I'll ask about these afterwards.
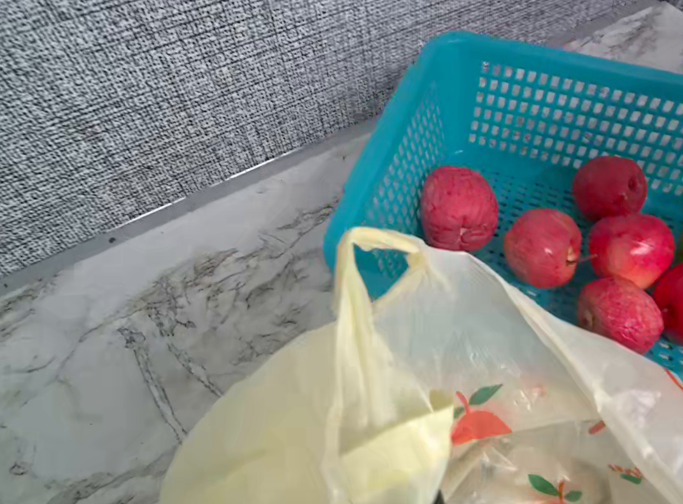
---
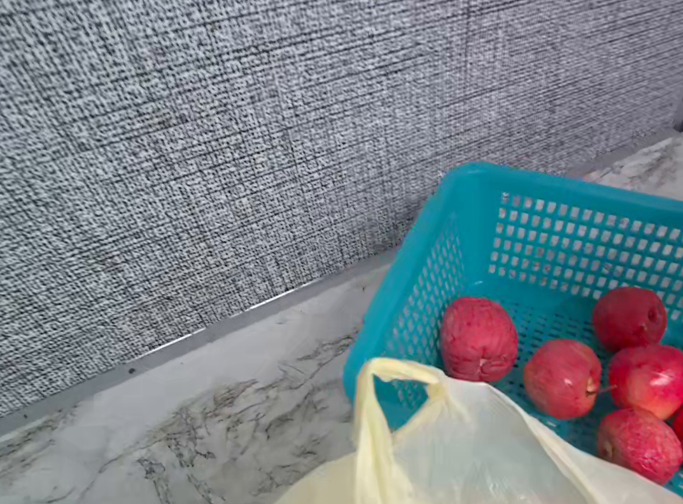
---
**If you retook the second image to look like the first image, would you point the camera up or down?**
Down.

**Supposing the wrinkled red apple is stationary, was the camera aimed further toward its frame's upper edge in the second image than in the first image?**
Yes.

